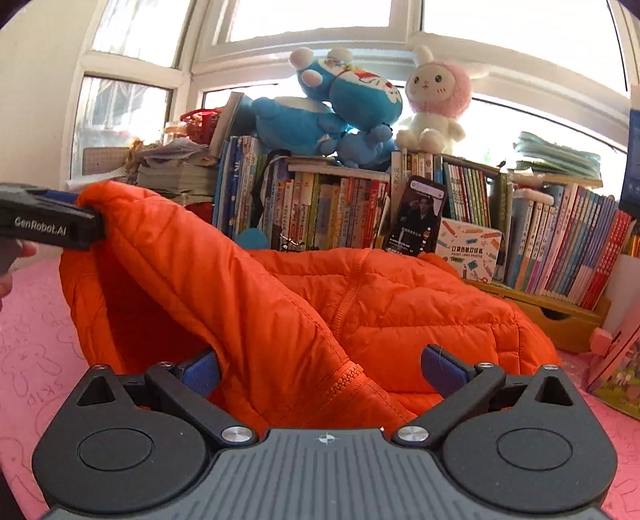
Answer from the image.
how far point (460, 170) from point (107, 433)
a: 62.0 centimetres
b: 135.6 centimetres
a
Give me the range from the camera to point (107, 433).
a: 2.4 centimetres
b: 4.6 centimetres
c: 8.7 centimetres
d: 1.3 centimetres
b
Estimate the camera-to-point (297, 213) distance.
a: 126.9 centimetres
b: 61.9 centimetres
b
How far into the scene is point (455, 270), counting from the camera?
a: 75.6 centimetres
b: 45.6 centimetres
b
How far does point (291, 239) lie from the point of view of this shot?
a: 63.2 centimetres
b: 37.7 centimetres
a
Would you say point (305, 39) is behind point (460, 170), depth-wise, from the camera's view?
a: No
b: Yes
b
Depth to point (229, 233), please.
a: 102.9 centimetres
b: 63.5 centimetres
b
